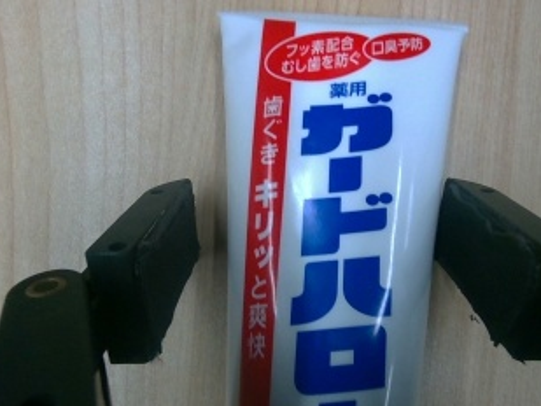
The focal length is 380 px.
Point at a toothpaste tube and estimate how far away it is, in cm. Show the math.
Location: (340, 219)
Edges: (230, 216), (435, 216)
Size in pixels = 435 - 230 = 205 px
Real size ≈ 4.6 cm
Distance = focal length × real size / size in pixels = 380 × 4.6 / 205 = 8.5 cm
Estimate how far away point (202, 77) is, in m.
0.104
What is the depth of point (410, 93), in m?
0.087
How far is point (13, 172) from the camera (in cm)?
10.4
